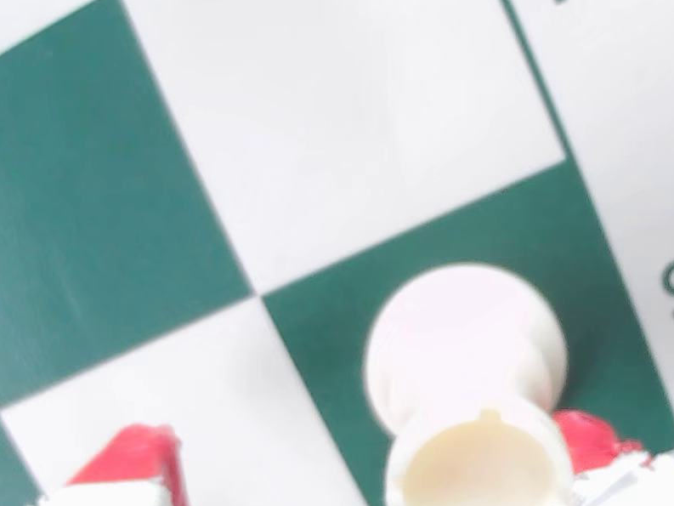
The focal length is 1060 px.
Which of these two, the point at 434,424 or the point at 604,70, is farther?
the point at 604,70

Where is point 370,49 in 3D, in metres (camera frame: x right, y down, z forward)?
(0.003, -0.021, 0.108)

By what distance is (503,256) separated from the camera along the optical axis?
0.369 feet

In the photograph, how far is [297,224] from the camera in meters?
0.113

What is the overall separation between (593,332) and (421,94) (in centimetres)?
3.2

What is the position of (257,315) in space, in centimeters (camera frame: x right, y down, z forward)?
(-0.9, 0.7, 11.6)

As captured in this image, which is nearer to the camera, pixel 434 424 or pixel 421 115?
pixel 434 424

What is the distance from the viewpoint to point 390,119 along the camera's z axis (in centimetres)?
11.0

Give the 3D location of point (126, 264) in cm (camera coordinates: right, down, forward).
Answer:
(-2.4, 0.1, 11.6)

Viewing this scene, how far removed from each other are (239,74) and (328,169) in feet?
0.046

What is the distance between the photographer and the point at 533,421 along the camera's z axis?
85 millimetres

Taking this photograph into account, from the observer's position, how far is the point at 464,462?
85 millimetres

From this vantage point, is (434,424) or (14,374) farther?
(14,374)

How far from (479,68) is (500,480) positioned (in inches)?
1.75

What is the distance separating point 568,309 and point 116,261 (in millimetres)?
50

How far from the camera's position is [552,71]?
107 millimetres

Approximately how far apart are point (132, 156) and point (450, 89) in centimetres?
3.5

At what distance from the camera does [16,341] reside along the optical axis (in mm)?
119

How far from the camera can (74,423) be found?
12.1 centimetres

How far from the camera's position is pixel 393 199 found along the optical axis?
11.2 cm

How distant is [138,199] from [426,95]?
0.033 meters
